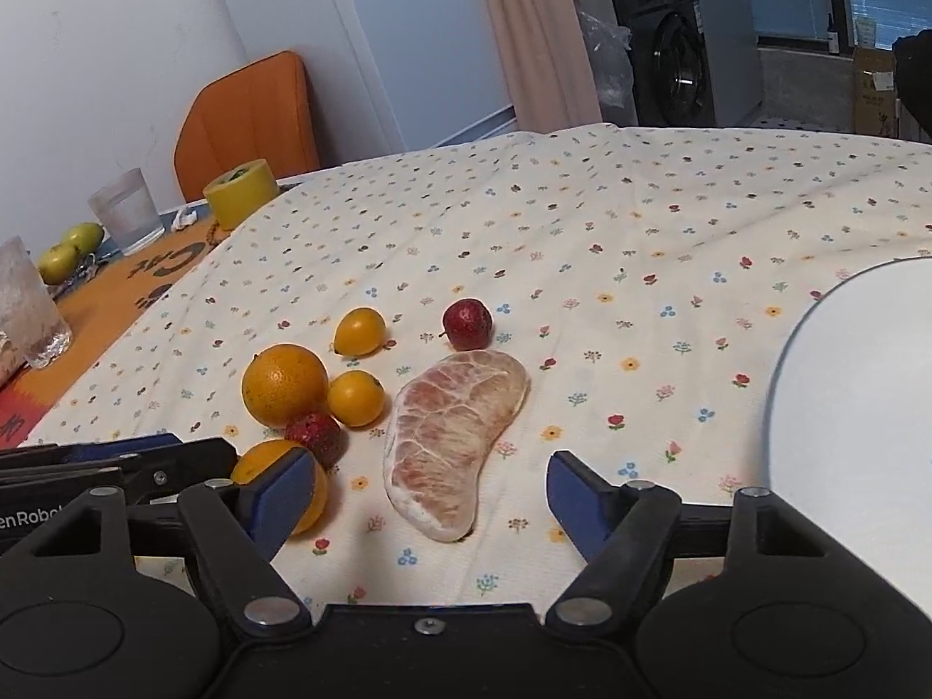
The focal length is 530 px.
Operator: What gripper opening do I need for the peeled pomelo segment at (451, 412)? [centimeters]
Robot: 4.1 cm.
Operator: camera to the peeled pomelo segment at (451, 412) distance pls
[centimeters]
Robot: 20.7 cm.
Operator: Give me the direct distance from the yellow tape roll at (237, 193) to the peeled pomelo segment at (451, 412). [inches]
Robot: 16.7 in.
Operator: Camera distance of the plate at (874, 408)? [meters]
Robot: 0.140 m.
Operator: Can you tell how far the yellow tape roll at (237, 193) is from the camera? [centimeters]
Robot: 52.9 cm.
